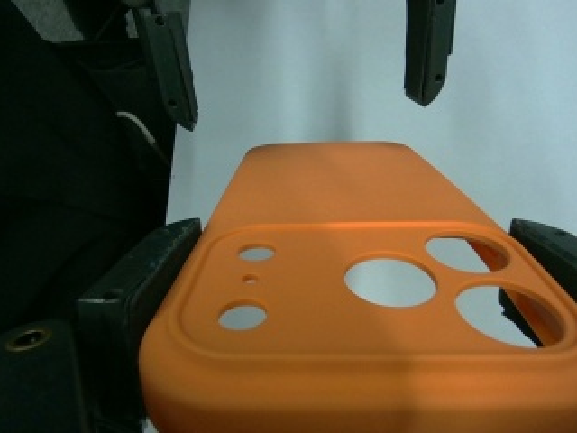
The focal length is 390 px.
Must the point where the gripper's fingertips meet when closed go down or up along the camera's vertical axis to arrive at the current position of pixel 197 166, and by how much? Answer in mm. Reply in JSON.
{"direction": "up", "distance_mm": 37}

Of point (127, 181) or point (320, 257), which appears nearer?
point (320, 257)

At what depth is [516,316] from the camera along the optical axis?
7.6cm

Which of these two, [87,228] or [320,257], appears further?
[87,228]

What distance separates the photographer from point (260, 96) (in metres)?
0.259

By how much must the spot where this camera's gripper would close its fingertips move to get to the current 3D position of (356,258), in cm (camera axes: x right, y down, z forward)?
(-0.4, 0.2, -3.4)

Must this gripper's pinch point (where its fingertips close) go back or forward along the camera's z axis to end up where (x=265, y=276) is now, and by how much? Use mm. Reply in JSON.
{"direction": "back", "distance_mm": 38}

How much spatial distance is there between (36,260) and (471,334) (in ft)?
0.888

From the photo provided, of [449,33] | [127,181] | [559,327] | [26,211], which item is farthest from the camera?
[127,181]

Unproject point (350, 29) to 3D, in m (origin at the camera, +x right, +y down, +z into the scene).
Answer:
(0.044, -0.132, 0.272)

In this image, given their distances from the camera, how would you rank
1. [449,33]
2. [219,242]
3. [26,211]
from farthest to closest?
[26,211], [449,33], [219,242]

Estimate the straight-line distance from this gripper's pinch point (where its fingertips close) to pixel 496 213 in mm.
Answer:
166

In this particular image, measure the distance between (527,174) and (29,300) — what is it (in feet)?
1.061

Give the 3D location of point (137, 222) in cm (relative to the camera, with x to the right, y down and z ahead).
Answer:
(-11.2, 0.5, 30.3)

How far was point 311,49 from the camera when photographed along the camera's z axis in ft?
0.880

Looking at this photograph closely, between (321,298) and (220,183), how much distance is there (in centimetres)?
18.5

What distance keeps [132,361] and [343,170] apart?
3.67 inches

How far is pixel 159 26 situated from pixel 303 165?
0.220ft

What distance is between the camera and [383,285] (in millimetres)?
224

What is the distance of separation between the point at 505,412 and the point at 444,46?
13.4cm

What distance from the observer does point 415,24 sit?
150 mm

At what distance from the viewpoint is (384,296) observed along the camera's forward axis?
8.77 inches

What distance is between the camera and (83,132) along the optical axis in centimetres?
28.4

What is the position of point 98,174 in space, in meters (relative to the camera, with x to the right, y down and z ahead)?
(-0.133, -0.030, 0.285)

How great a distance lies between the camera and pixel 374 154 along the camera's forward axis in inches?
6.27

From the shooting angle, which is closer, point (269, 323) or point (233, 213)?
point (269, 323)

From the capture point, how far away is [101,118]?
300 mm
